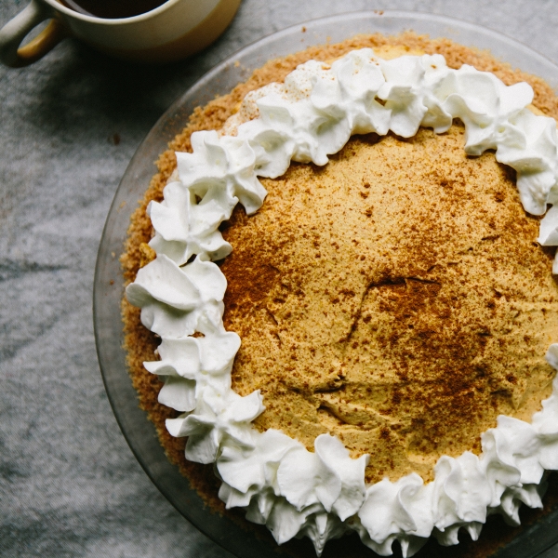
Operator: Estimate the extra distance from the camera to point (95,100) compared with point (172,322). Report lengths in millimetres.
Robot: 97
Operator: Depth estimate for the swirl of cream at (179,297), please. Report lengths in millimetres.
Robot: 381
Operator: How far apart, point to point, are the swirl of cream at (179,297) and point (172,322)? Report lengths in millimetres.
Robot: 13
